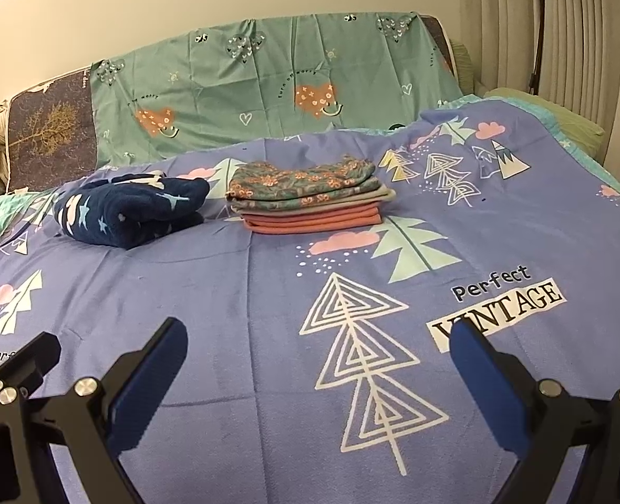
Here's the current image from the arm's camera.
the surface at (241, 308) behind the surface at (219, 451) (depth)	13 centimeters.
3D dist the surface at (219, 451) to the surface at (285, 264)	24 centimeters.
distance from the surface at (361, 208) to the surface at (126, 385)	41 centimeters.
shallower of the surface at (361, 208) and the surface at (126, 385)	The surface at (126, 385).
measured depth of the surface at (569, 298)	27 centimeters.
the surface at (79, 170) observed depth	98 centimeters.
